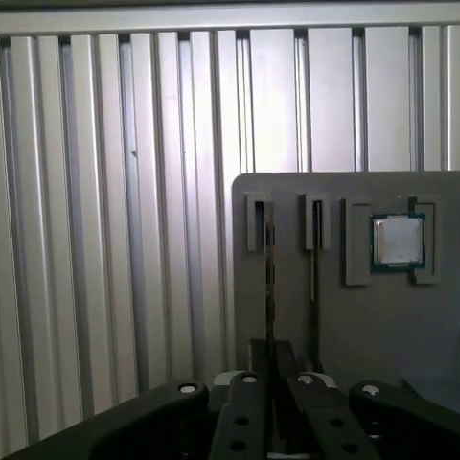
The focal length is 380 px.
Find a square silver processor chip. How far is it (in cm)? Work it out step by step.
Location: (398, 234)
Edges: (398, 215), (398, 265)
Apparent size = 265 - 215 = 50 px
True size: about 3.3 cm
Depth = focal length * true size / apparent size = 380 * 3.3 / 50 = 25.1 cm
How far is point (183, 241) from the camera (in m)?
0.26
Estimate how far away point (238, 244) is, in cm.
25.0
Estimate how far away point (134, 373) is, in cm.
26.3
